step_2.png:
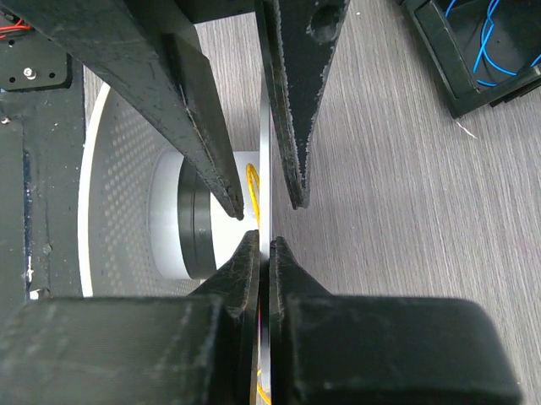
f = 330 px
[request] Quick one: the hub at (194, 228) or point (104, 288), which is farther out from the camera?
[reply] the hub at (194, 228)
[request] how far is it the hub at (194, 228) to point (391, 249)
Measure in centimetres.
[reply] approx. 20.2 centimetres
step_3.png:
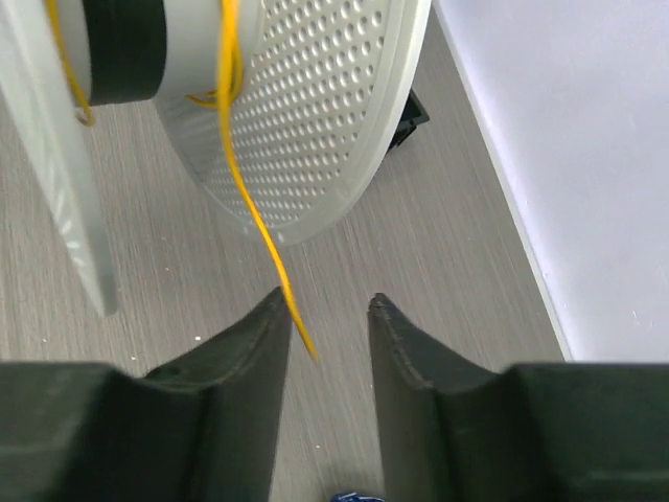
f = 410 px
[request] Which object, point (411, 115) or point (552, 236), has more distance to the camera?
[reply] point (552, 236)
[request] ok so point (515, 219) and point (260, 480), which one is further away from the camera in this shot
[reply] point (515, 219)
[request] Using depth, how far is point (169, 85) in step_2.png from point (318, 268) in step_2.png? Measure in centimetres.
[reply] approx. 25.0 centimetres
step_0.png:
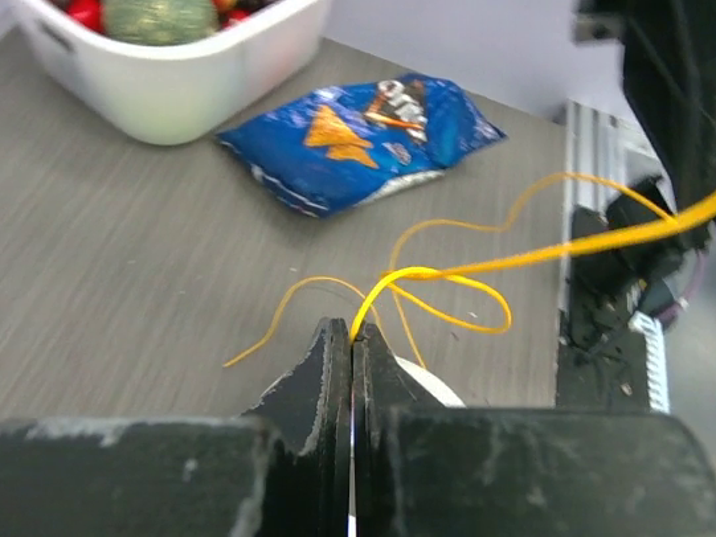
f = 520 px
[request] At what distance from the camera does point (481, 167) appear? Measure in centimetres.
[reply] approx. 66.3 centimetres
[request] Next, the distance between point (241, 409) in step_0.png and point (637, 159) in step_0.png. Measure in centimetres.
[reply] approx. 64.8 centimetres
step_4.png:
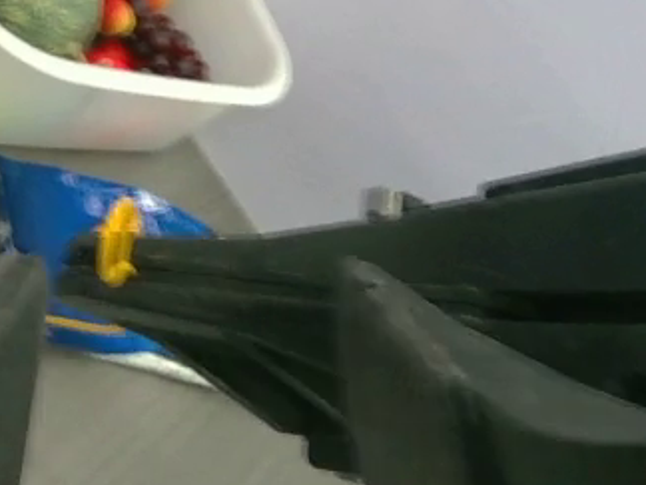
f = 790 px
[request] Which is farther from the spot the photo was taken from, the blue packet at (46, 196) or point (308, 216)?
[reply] point (308, 216)
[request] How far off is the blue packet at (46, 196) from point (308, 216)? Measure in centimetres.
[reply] approx. 32.6 centimetres
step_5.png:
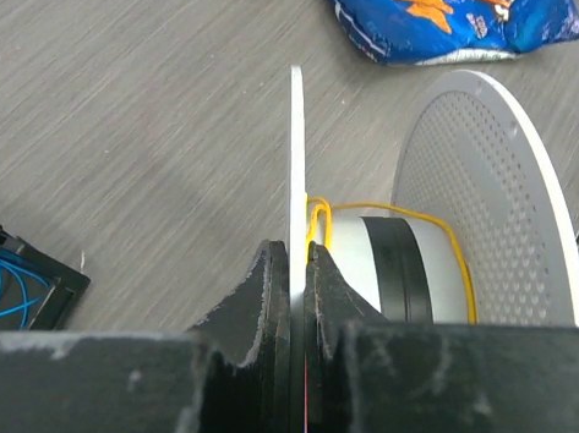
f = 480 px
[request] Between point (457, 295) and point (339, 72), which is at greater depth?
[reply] point (339, 72)
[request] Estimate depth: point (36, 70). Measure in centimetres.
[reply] approx. 49.2 centimetres
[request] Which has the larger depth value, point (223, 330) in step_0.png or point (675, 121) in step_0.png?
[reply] point (223, 330) in step_0.png
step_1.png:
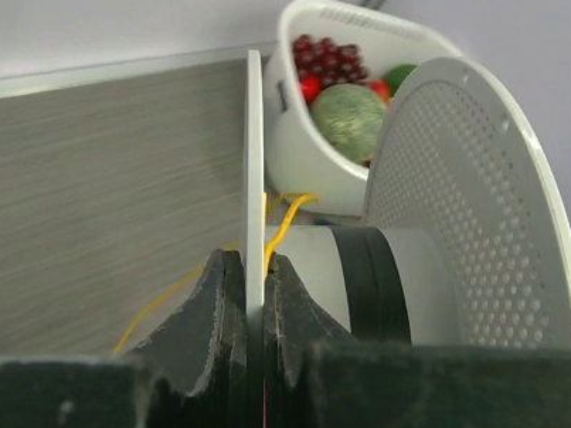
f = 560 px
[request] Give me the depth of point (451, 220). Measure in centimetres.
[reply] approx. 16.3 centimetres
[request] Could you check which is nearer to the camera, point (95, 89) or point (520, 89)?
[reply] point (95, 89)
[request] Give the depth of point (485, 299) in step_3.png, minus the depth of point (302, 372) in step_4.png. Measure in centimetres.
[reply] 41.3 centimetres
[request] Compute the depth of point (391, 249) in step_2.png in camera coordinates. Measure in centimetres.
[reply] approx. 30.7 centimetres
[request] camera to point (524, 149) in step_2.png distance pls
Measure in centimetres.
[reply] approx. 31.5 centimetres
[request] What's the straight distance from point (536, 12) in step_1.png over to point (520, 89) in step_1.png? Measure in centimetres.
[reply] approx. 11.0 centimetres
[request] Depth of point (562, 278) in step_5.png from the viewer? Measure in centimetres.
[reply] approx. 10.7 centimetres
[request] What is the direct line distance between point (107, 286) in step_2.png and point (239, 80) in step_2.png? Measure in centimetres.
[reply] approx. 25.3 centimetres
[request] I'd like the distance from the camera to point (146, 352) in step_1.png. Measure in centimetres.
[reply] approx. 8.1 centimetres
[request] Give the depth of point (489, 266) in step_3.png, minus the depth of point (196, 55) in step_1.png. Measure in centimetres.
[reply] -19.4 centimetres
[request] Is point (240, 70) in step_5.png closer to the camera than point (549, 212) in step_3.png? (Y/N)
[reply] Y
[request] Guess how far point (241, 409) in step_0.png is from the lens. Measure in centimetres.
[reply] approx. 44.6 centimetres
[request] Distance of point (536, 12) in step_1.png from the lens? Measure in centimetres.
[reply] approx. 76.6 centimetres
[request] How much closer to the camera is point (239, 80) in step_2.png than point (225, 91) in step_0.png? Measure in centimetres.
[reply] 21.1 centimetres
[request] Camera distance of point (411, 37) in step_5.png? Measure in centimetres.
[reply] approx. 50.7 centimetres
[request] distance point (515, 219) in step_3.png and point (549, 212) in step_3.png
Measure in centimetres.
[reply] approx. 5.0 centimetres
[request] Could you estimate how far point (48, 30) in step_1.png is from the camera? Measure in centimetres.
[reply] approx. 62.1 centimetres
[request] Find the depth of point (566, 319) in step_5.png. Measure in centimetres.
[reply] approx. 10.6 centimetres
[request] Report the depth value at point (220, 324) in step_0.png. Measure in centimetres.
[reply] approx. 48.0 centimetres
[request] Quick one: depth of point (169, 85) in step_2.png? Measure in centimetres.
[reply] approx. 8.5 centimetres
